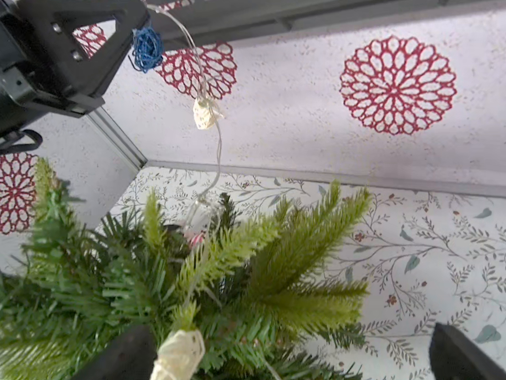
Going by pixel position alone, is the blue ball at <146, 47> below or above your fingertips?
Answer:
In the frame, the blue ball at <146, 47> is above the fingertips.
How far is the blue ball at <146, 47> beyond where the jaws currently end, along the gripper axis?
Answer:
192 mm forward.
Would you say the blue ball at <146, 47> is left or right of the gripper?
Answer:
It's left for the blue ball at <146, 47>.
